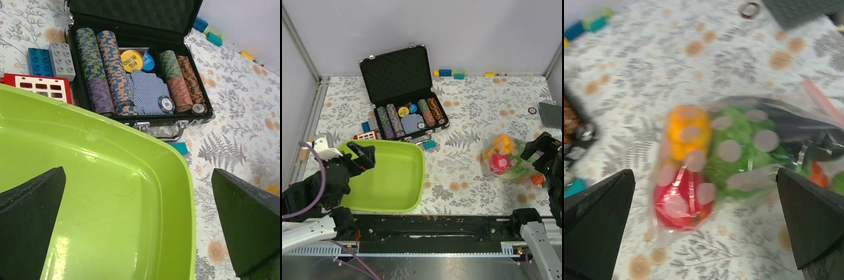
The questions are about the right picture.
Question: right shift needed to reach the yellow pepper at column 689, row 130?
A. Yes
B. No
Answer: B

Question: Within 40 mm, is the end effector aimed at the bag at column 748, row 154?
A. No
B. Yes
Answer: A

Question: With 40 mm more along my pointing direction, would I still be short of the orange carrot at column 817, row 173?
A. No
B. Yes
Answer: B

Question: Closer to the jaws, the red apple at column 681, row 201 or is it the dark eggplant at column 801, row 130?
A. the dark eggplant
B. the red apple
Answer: B

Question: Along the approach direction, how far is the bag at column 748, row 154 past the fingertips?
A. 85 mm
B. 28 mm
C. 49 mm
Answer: A

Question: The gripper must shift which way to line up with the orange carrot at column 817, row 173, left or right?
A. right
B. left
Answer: A

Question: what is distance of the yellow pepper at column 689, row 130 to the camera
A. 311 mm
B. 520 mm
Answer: A

